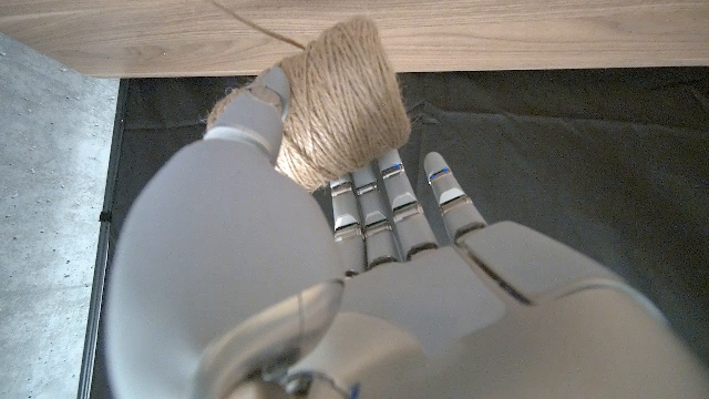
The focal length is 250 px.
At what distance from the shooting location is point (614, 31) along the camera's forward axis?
30.9 centimetres

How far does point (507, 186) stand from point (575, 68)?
0.209m

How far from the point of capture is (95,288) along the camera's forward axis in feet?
2.022

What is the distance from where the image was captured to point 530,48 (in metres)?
0.350

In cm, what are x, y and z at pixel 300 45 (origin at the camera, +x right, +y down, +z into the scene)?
(-8.0, -24.6, 41.1)

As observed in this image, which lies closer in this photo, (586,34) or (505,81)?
(586,34)

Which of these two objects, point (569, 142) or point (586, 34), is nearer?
point (586, 34)

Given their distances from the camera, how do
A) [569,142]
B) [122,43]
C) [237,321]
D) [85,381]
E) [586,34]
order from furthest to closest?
1. [85,381]
2. [122,43]
3. [569,142]
4. [586,34]
5. [237,321]

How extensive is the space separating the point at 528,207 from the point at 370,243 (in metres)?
0.338

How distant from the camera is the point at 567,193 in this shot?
1.133ft

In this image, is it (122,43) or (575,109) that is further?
(122,43)

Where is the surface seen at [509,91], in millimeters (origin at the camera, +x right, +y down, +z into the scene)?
(257, -169, 395)

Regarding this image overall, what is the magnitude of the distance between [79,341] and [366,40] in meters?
0.938

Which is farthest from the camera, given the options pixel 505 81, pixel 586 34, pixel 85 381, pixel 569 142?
pixel 85 381

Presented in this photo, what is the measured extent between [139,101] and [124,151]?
12.3 cm

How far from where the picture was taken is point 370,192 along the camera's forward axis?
0.451ft

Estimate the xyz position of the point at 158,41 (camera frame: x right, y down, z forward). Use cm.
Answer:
(-35.4, -28.2, 45.9)

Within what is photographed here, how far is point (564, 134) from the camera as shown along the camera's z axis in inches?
14.36

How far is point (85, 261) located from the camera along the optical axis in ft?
2.088

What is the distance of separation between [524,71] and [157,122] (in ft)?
2.532

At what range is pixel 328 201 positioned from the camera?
1.414 feet

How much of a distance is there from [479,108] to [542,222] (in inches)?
7.25

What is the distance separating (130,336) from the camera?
0.041 meters
